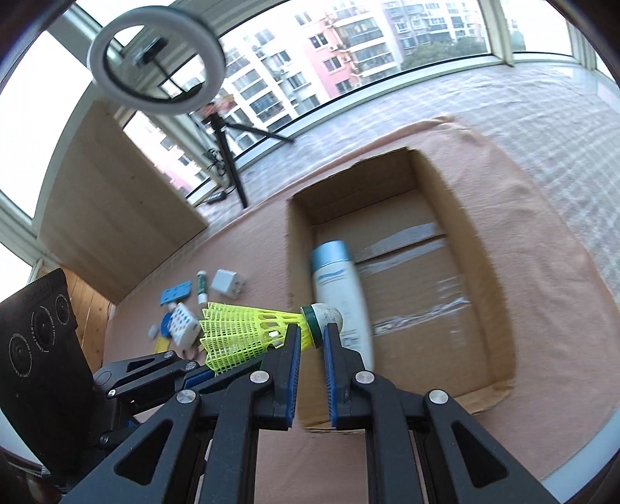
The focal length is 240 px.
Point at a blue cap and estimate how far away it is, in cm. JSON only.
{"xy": [330, 252], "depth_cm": 25.4}
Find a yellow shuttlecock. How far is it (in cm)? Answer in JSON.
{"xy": [237, 333], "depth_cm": 12.0}
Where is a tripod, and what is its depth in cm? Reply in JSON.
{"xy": [216, 119], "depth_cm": 36.1}
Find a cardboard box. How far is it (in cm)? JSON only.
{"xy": [440, 321], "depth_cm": 19.8}
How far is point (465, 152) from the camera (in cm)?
26.2
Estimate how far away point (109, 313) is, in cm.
67.2
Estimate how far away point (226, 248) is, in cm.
41.5
